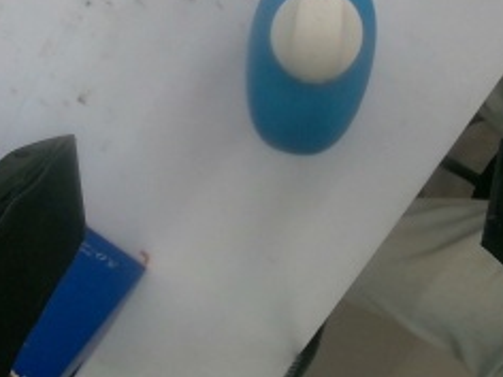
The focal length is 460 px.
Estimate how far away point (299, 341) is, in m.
0.36
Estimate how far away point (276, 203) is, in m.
0.36
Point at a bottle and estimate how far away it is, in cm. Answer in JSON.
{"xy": [312, 60], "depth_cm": 16.3}
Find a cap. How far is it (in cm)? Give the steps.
Location: (316, 30)
Edges: (283, 68), (348, 3)
Size in pixels = sqrt((348 - 283)^2 + (68 - 3)^2) = 92 px
Actual size ≈ 3.1 cm
Depth = focal length * actual size / size in pixels = 460 * 3.1 / 92 = 15.5 cm
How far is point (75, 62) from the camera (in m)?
0.37
